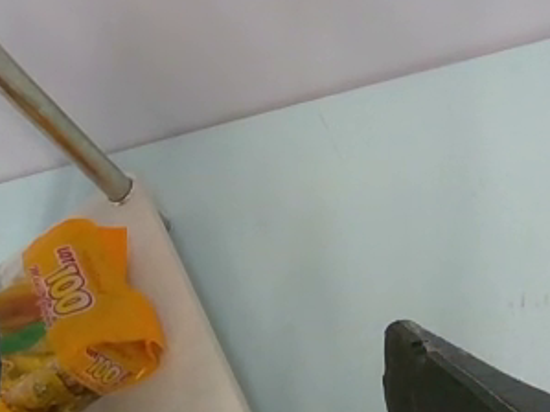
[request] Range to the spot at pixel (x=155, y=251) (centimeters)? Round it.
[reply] 59
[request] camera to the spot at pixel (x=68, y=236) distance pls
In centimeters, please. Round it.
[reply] 55
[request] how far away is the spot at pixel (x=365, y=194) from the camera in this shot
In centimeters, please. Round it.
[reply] 61
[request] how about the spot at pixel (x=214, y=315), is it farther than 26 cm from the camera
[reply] yes
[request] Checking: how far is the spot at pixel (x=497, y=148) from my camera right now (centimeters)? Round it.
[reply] 59
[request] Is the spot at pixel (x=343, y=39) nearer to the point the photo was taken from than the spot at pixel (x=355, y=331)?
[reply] no
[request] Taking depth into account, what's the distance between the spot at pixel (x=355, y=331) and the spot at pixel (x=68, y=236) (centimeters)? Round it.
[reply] 23
